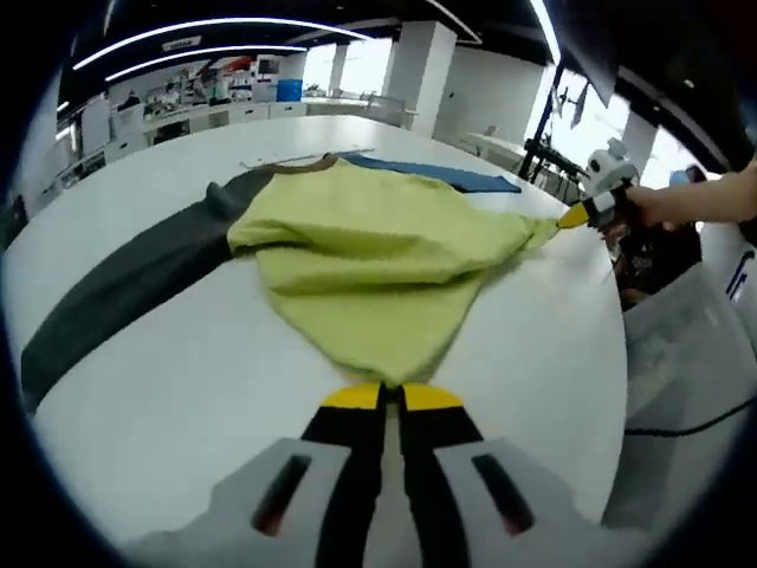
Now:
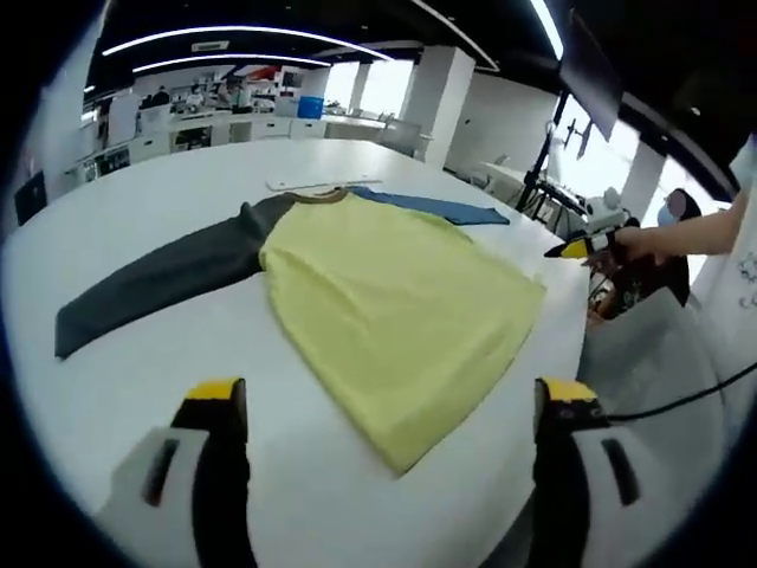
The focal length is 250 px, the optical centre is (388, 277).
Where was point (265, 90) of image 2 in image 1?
[242, 81]
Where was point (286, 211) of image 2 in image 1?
[264, 185]
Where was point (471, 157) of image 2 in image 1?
[458, 130]
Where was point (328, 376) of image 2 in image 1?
hidden
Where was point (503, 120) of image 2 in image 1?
[488, 92]
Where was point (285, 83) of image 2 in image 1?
[261, 71]
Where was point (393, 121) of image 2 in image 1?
[376, 98]
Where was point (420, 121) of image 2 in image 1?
[403, 97]
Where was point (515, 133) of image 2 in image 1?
[501, 104]
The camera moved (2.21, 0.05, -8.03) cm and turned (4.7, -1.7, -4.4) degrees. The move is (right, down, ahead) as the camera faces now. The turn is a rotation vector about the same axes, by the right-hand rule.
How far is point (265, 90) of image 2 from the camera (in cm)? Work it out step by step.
Same point in image 1: (242, 81)
Lens distortion: too large to triangulate
Depth ≈ 402.7 cm
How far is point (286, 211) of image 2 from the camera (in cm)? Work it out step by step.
Same point in image 1: (264, 185)
Lens distortion: too large to triangulate
Depth ≈ 37.0 cm
